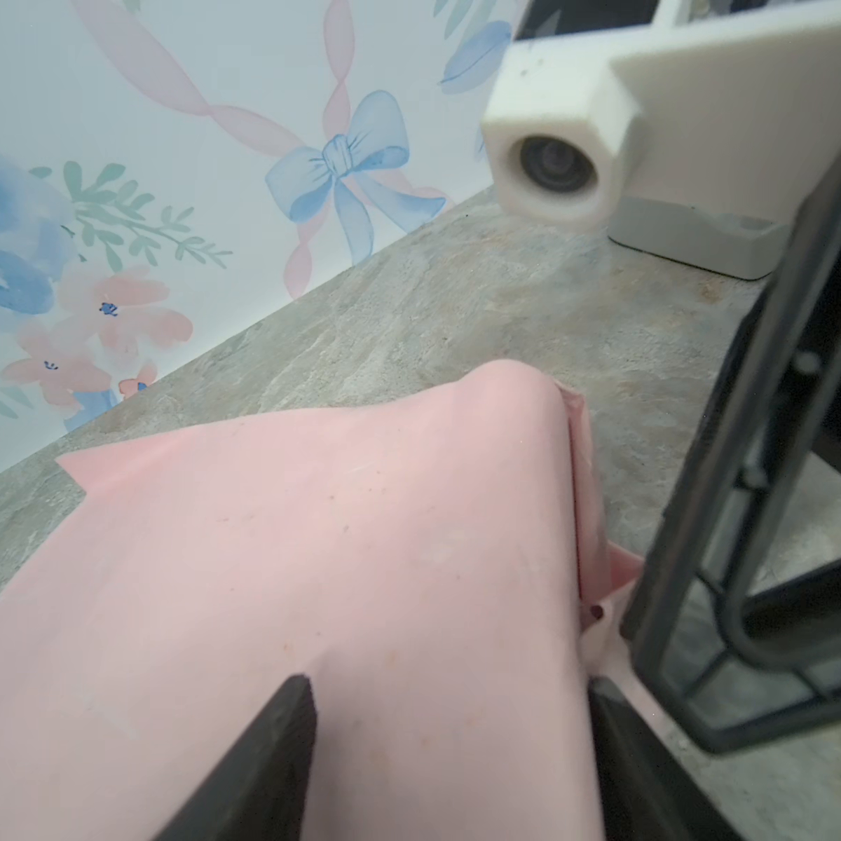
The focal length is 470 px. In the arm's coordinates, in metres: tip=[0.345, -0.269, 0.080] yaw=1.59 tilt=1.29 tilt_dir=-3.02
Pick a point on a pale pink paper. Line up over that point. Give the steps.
Pale pink paper: at (359, 547)
Going straight down, the gripper lands at: (449, 703)
Error right in the image ≈ -0.022 m
Error up in the image ≈ 0.036 m
Image right, in the arm's axes = (cos(yaw), sin(yaw)) = (cos(1.59), sin(1.59)) = (-0.019, 1.000)
Image up, in the arm's axes = (-sin(yaw), cos(yaw)) = (-1.000, -0.019)
Move = error right × image right + error up × image up = -0.022 × (-0.019, 1.000) + 0.036 × (-1.000, -0.019) = (-0.036, -0.023) m
New position = tip + move = (0.345, -0.269) + (-0.036, -0.023) = (0.309, -0.292) m
Length of the move = √((-0.036)² + (-0.023)²) = 0.043 m
Already lined up (within 0.02 m)? 0.043 ≥ 0.02, so no
